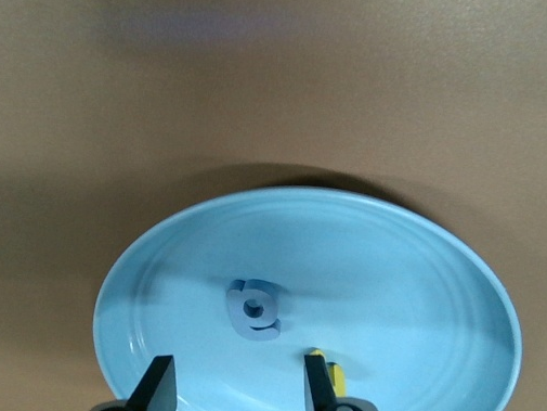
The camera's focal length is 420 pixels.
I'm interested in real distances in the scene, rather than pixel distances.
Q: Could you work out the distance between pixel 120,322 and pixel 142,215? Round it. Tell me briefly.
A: Close to 6 centimeters.
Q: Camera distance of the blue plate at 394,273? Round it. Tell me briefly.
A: 19 centimeters from the camera.
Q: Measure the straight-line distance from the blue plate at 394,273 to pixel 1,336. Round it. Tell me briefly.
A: Roughly 22 centimeters.
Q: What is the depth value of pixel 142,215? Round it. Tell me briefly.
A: 19 centimeters from the camera.
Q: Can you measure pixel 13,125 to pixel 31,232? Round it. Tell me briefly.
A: 5 centimeters
